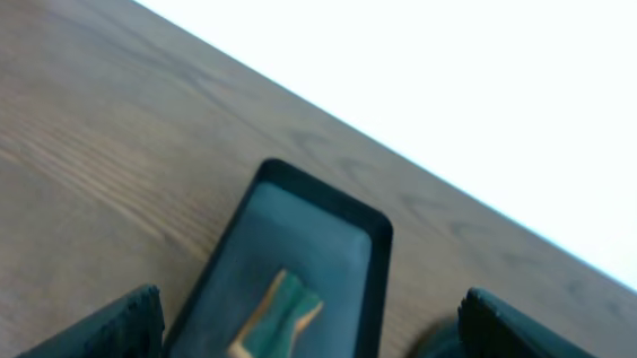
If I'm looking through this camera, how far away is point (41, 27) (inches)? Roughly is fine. Around 19 inches.
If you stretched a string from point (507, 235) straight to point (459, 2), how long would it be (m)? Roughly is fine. They're about 0.39 metres apart.
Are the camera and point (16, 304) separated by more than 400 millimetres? no
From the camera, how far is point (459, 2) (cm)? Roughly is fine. Close to 47 centimetres.
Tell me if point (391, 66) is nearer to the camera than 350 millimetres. no
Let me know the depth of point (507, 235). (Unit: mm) It's roughly 636 millimetres from the lens.
